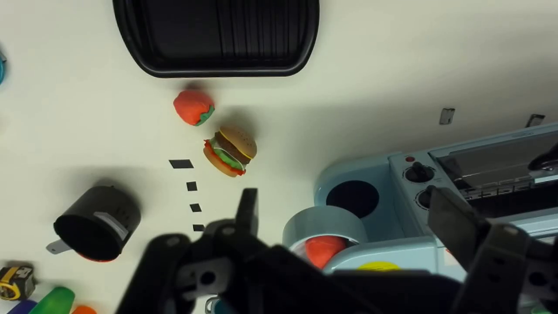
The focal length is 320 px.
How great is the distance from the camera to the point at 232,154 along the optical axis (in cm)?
46.5

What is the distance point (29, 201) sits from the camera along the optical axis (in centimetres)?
62.1

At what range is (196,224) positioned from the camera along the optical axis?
64.0 centimetres

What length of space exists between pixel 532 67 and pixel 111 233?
0.694 meters

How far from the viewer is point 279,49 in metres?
0.446

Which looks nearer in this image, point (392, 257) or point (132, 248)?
point (392, 257)

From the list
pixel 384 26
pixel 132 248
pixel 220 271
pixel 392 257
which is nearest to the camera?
pixel 220 271

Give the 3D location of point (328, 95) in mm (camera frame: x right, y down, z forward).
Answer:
(73, -94, 487)

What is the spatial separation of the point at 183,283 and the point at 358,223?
33.6 centimetres

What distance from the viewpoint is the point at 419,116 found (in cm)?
50.0

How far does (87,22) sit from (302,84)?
0.311 metres

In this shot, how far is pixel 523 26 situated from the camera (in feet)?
1.398

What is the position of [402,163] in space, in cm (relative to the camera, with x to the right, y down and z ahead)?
(18.2, 1.0, 47.5)

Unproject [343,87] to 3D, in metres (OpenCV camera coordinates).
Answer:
(0.095, -0.105, 0.478)

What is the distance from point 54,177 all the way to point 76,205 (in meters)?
0.096

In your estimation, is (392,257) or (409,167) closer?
(392,257)

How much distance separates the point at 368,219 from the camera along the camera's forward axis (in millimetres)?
523

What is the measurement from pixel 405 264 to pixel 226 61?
35.3cm

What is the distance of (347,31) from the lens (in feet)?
1.433

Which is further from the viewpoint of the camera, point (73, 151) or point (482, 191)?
point (73, 151)

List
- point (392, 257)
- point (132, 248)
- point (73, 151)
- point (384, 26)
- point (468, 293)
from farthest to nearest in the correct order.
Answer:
1. point (132, 248)
2. point (73, 151)
3. point (384, 26)
4. point (392, 257)
5. point (468, 293)

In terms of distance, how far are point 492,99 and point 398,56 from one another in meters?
0.166

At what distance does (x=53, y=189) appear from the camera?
1.974 feet
